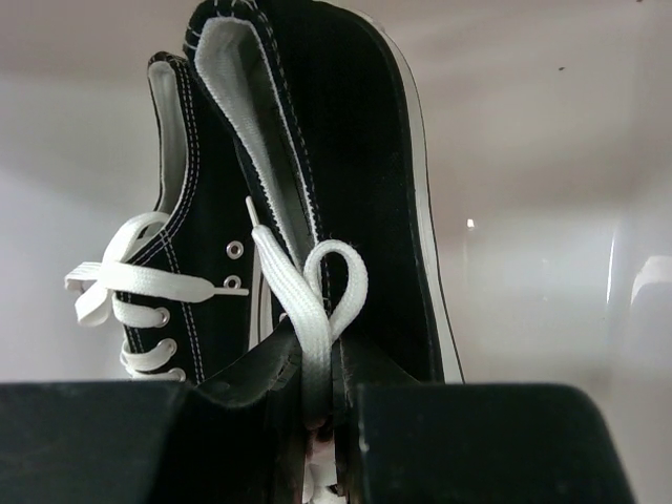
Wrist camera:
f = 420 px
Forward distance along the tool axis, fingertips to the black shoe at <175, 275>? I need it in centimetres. 2.4
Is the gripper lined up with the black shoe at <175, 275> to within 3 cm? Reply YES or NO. NO
